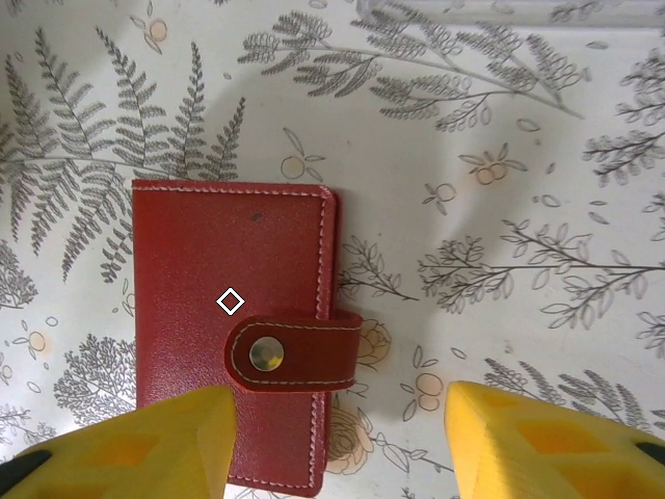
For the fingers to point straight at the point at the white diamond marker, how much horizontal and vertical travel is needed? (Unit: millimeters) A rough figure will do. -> 35 mm left / 0 mm up.
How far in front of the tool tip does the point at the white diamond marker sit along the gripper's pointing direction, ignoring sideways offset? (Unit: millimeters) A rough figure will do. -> 44 mm.
